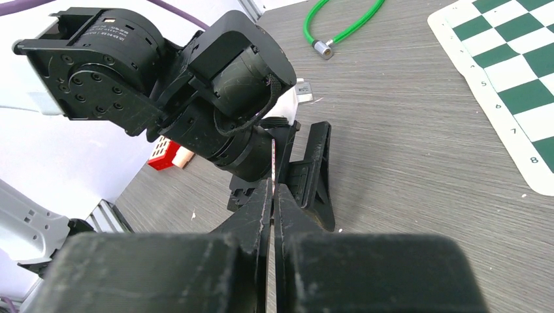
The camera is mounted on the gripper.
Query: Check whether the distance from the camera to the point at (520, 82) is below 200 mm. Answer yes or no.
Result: No.
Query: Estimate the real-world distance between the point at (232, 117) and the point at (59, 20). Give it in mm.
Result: About 135 mm.
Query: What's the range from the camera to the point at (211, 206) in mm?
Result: About 483 mm.
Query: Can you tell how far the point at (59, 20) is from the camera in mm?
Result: About 193 mm.
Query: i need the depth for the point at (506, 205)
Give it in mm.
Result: About 251 mm.
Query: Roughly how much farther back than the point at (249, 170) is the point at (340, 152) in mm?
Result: About 121 mm.
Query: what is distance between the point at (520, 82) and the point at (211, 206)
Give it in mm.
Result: About 450 mm.
